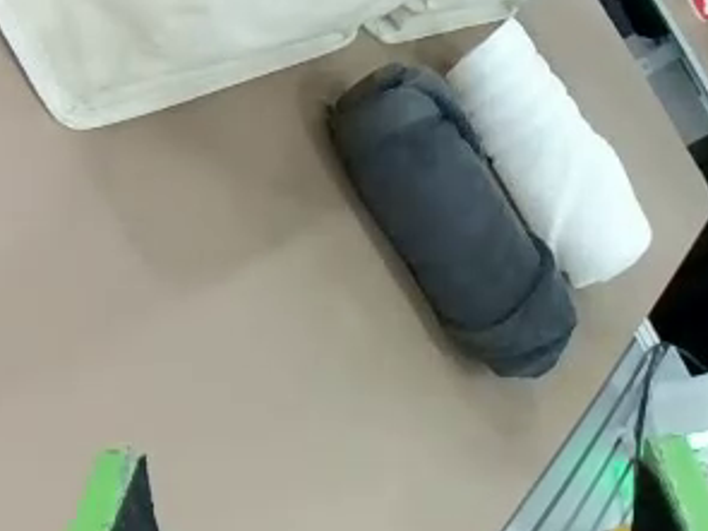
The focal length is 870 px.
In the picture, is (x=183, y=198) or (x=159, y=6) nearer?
(x=159, y=6)

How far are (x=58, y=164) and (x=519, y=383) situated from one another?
0.345 meters

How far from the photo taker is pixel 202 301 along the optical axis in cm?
42.5

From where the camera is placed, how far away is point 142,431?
1.214 ft

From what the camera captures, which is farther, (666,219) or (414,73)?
(666,219)

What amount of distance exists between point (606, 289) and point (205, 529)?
0.480 m

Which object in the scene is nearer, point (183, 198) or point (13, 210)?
point (13, 210)

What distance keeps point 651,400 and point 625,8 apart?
1.323 m

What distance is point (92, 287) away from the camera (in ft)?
1.251

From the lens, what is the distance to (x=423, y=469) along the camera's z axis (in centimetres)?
48.8

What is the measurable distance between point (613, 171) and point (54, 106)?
1.398 ft

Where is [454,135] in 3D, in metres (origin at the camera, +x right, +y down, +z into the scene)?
(0.061, -0.078, 0.518)

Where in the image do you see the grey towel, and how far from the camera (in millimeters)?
(457, 224), 510 millimeters

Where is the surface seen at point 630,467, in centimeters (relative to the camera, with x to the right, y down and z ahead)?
(31.1, 23.1, 93.8)

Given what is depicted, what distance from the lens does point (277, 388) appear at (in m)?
0.437

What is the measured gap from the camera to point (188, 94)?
469 millimetres

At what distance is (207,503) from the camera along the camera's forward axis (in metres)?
0.378

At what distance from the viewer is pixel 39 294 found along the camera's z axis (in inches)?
14.20
